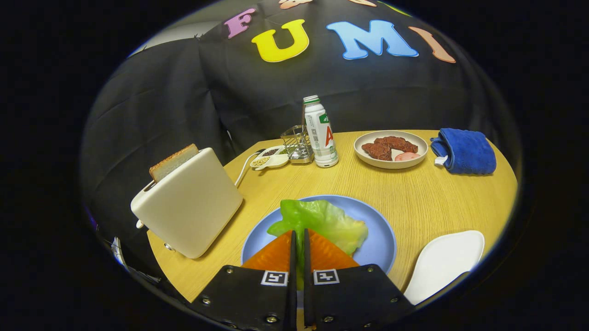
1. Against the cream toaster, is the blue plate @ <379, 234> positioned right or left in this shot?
right
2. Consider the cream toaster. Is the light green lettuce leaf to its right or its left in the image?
right
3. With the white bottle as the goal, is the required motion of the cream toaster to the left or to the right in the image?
right
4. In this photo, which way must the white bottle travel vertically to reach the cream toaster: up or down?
down
